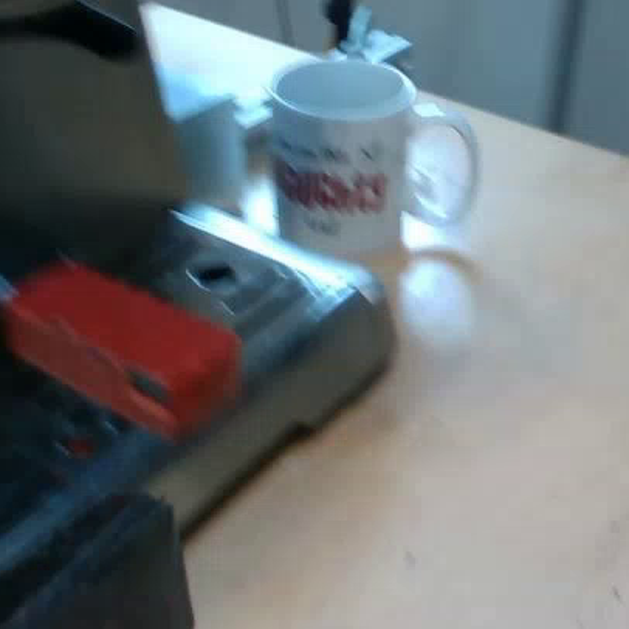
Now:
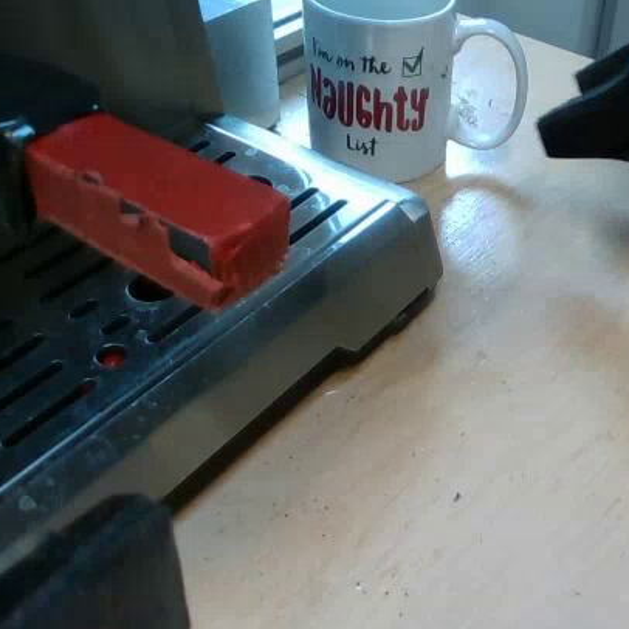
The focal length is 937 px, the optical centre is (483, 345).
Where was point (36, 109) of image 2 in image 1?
[12, 264]
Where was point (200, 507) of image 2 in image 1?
hidden
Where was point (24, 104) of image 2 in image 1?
[1, 260]
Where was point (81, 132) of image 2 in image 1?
[51, 282]
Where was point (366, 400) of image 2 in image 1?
[329, 470]
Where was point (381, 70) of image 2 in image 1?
[342, 158]
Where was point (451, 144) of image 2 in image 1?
[411, 220]
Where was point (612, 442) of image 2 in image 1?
[559, 501]
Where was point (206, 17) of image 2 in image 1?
[175, 115]
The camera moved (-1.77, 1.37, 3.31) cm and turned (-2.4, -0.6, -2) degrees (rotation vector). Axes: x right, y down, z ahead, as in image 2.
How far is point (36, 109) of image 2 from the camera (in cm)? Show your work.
Same point in image 1: (12, 264)
Lens distortion: small
With the camera's turn undone = (12, 264) rotated by (2.4, 0.6, 2) degrees = (26, 209)
Shift in y = 209 - 109 = 100 px
Pixels from centre = 209 - 345 = -136 px
Depth = (focal length * move down - pixels from centre * move ahead) / shift = (937 * 1.37 - (-136) * 3.31) / 100 = (1283.69 - (-450.16)) / 100 = 1733.85 / 100 = 17.3 cm
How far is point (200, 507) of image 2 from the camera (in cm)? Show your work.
Same point in image 1: hidden, so can't triangulate
Depth by eye ~ 35.5 cm
